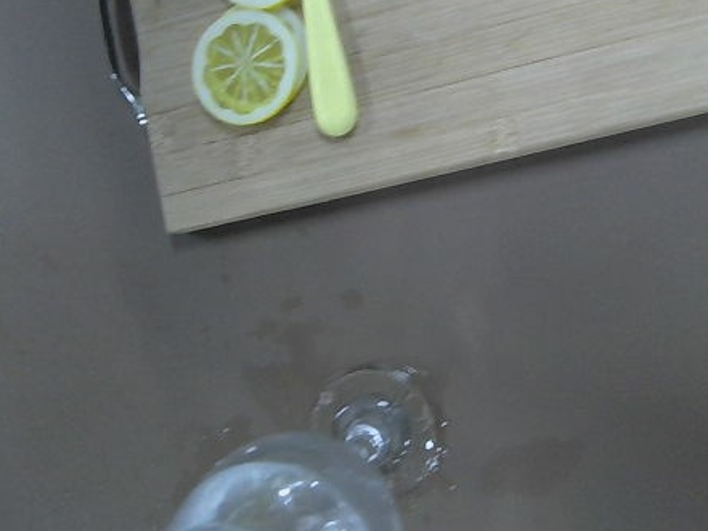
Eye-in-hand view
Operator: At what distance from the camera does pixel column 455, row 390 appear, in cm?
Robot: 39.1 centimeters
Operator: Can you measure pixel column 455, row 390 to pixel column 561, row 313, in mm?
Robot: 68 millimeters
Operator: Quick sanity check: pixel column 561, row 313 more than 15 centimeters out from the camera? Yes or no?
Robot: yes
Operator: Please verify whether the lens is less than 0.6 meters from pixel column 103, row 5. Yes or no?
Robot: yes
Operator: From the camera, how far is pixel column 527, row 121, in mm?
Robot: 360 millimeters
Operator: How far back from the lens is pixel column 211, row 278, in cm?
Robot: 41.9 centimeters
